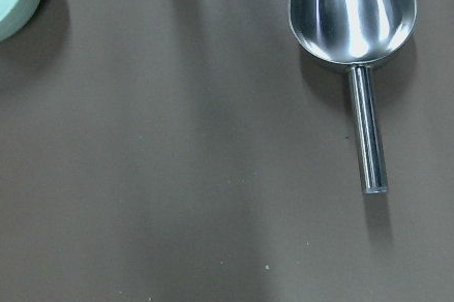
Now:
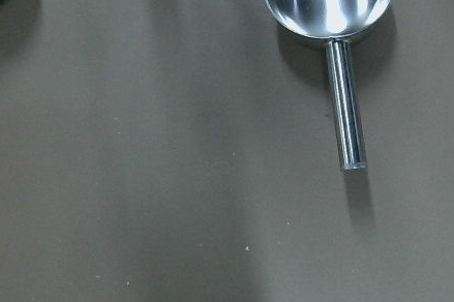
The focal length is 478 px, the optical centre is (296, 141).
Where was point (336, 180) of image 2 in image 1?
[356, 201]
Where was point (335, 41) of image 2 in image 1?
[358, 67]
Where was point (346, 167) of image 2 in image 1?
[368, 191]
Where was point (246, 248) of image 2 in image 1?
[266, 267]
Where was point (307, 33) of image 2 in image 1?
[330, 58]
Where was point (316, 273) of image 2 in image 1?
[335, 293]
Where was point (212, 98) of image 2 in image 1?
[235, 118]
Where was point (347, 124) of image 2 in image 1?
[370, 149]
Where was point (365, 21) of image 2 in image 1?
[387, 46]
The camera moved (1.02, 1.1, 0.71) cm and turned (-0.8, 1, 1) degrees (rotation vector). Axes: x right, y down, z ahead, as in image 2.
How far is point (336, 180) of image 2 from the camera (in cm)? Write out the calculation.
Match in image 1: (356, 201)
Lens distortion: small
Without the rotation = (356, 201) rotated by (0.8, -1, -1) degrees = (348, 193)
Parallax in y = 193 - 180 = 13 px
Pixels from centre = 193 - 141 = 52 px
Depth = (focal length * move down - pixels from centre * move ahead) / parallax = (478 * 1.1 - 52 * 0.71) / 13 = (525.8 - 36.92) / 13 = 488.88 / 13 = 37.6 cm
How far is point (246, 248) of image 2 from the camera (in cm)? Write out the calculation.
Match in image 1: (266, 267)
Lens distortion: small
Without the rotation = (266, 267) rotated by (0.8, -1, -1) degrees = (260, 261)
Parallax in x = 260 - 246 = 14 px
Pixels from centre = 260 - 296 = -36 px
Depth = (focal length * move right - pixels from centre * move ahead) / parallax = (478 * 1.02 - (-36) * 0.71) / 14 = (487.56 - (-25.56)) / 14 = 513.12 / 14 = 36.7 cm
